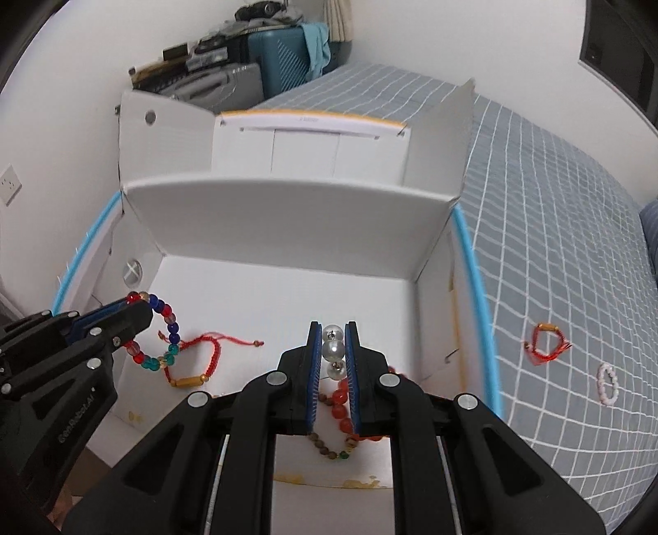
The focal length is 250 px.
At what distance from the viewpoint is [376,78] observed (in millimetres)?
743

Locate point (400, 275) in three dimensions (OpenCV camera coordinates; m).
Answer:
(0.071, 0.008, 0.268)

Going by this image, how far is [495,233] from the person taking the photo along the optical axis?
1.098 ft

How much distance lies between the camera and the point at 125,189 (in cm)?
18.5

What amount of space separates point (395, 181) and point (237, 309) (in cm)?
30.2

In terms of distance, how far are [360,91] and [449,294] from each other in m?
0.800

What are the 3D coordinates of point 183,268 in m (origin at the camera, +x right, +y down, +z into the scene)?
(-0.186, 0.001, 0.271)

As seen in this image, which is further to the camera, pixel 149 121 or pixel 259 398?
pixel 149 121

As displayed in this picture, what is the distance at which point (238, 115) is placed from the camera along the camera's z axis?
14.04 inches

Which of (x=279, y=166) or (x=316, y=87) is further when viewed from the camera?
(x=316, y=87)

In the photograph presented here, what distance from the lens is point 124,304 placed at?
0.107 meters

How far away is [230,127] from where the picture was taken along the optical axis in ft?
1.188

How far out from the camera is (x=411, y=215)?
0.652ft

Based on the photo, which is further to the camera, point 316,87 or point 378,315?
point 316,87

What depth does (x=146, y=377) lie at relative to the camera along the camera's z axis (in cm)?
19.3

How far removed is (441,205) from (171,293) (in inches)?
11.65

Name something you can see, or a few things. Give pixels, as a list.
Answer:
- bed [554, 255]

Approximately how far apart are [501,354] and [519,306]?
0.079 meters
